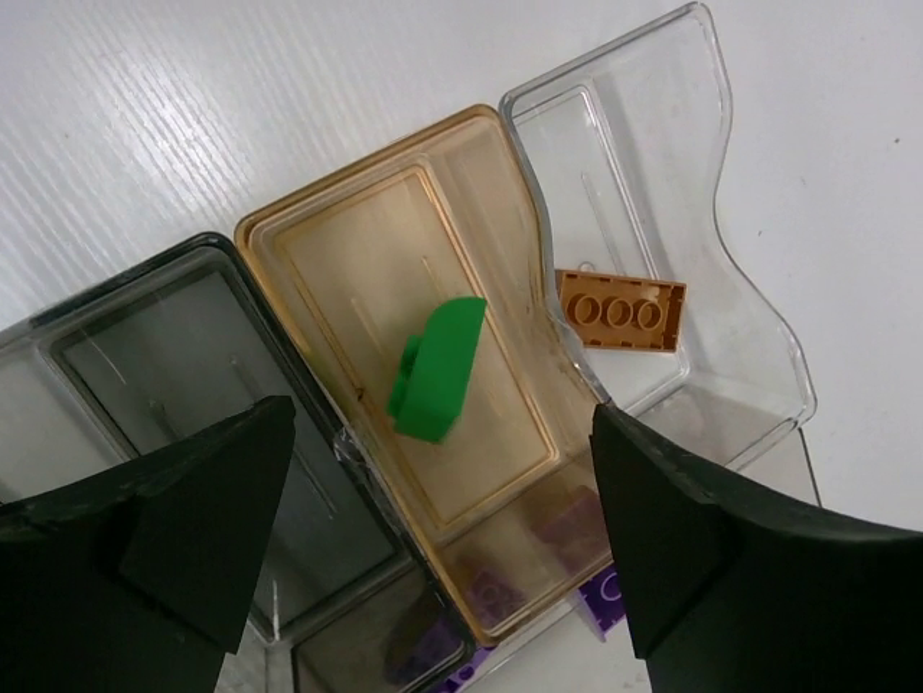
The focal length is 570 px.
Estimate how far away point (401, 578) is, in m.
0.239
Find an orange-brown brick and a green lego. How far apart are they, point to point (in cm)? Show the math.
Orange-brown brick: at (620, 311), depth ≈ 24.9 cm
Green lego: at (437, 368), depth ≈ 20.0 cm
Gap across the image ≈ 8.2 cm
Depth gap = 24.9 - 20.0 = 4.9 cm
Total distance = √(gap across the image² + depth gap²) = √(8.2² + 4.9²) = 9.6 cm
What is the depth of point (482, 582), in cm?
21.6
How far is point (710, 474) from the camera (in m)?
0.095
